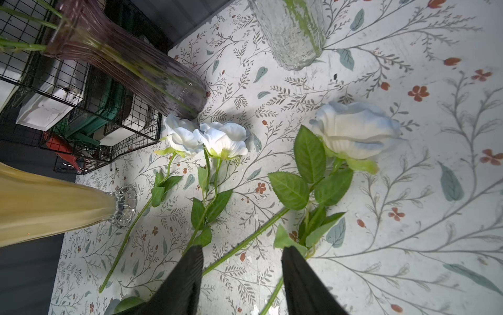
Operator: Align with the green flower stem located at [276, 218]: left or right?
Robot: right
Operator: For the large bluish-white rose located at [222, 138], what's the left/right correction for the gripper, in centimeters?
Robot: 3 cm left
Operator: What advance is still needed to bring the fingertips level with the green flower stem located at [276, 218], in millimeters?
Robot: 114 mm
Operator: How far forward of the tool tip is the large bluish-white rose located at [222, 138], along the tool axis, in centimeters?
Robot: 17 cm
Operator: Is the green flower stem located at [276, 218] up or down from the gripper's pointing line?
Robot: down
